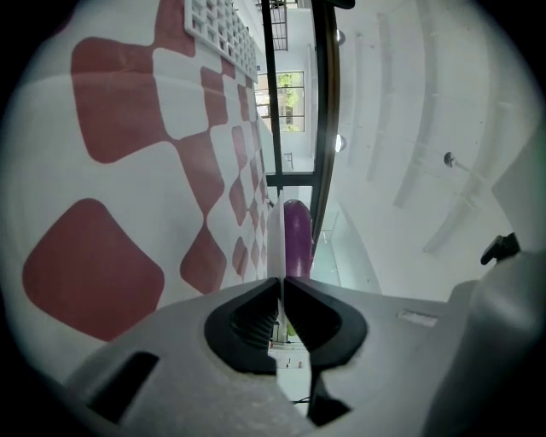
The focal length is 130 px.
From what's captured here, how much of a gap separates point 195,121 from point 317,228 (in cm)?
78.7

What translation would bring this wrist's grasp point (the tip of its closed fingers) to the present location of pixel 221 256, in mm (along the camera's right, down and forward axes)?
(-96, 10, 83)

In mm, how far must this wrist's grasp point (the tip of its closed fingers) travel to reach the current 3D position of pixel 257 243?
316

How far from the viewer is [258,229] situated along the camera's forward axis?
446 mm

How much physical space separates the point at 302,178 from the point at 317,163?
0.11 m

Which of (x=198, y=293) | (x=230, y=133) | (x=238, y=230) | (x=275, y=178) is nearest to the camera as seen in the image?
(x=198, y=293)

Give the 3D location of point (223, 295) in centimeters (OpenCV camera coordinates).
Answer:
(-3.5, 5.2, 7.4)

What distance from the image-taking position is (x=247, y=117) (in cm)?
29.2

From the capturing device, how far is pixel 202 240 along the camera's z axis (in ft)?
0.49

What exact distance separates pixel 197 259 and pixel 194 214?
5.3 cm

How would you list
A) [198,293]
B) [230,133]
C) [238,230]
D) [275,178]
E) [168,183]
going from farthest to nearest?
[275,178], [238,230], [230,133], [198,293], [168,183]

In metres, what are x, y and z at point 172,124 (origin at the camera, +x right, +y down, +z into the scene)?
(-0.099, -0.089, 0.087)

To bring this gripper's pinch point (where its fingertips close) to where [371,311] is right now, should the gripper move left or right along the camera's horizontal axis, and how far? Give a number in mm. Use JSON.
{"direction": "right", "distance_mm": 41}

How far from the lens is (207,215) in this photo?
0.526ft

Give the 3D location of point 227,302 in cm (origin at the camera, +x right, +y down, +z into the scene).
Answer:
(-2.9, 5.2, 6.7)

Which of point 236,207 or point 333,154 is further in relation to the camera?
point 333,154

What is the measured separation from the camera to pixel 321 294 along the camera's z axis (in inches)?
2.84

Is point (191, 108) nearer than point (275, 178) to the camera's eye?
Yes

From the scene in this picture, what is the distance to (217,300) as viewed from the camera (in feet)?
0.22

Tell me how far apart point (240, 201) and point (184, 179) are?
160 millimetres

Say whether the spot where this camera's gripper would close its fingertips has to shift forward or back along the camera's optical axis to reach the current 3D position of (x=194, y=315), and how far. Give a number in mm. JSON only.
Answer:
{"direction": "back", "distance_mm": 58}

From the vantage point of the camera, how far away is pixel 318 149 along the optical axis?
1.604 feet

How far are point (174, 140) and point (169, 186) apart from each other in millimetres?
46

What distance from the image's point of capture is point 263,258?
1.630 ft

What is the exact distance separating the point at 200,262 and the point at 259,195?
0.35 meters

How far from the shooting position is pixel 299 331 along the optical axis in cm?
8.0

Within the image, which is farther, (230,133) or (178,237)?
(230,133)
